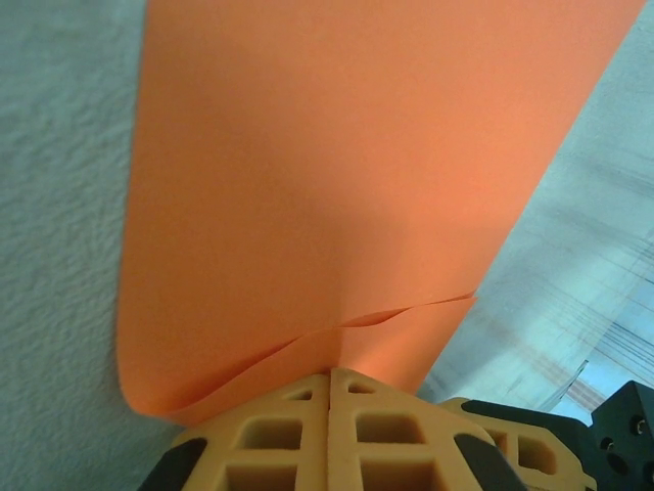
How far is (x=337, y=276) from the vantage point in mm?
75

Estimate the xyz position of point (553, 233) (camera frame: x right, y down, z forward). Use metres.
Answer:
(0.086, -0.003, 0.148)

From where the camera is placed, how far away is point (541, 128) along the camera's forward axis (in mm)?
95

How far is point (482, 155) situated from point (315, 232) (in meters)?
0.04

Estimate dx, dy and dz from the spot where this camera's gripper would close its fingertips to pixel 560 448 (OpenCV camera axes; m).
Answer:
(0.070, 0.027, 0.024)

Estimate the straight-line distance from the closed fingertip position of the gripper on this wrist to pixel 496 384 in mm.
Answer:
174

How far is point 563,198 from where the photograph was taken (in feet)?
0.44

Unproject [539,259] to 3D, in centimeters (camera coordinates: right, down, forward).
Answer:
(8.4, 0.6, 15.3)

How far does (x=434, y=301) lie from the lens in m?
0.11

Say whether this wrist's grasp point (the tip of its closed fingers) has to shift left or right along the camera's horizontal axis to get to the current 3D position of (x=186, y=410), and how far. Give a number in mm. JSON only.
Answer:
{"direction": "left", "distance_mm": 24}

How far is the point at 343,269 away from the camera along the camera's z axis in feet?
0.25

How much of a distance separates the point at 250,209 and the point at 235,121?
0.01 metres

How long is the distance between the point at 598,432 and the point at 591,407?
0.56 m

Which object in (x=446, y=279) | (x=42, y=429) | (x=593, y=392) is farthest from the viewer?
(x=593, y=392)

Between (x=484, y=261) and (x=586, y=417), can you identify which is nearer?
(x=484, y=261)

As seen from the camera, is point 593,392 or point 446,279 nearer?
point 446,279

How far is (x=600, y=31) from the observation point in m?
0.09

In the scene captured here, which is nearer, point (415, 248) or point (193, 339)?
point (193, 339)

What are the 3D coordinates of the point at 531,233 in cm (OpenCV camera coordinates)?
(7.0, -0.3, 13.3)

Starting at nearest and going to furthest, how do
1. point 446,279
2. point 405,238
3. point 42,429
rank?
point 42,429 → point 405,238 → point 446,279

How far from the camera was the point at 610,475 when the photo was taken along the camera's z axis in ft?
0.38

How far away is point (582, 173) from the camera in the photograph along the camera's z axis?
0.438 ft

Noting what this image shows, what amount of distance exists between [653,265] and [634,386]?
0.42 m

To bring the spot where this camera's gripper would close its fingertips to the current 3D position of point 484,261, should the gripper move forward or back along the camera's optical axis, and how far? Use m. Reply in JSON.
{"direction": "forward", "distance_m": 0.020}

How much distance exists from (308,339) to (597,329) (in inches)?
18.68

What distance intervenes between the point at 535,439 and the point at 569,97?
99mm

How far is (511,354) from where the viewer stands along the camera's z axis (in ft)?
0.69
